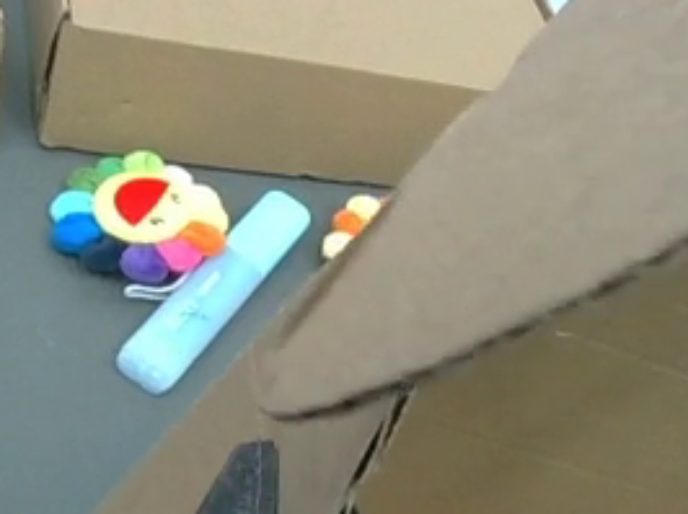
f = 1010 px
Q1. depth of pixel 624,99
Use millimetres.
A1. 78 millimeters

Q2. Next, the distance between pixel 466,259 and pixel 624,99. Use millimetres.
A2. 17 millimeters

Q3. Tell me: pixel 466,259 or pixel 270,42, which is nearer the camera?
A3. pixel 466,259

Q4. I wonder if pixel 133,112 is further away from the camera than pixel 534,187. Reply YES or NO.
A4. YES

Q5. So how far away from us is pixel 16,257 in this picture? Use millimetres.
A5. 387 millimeters

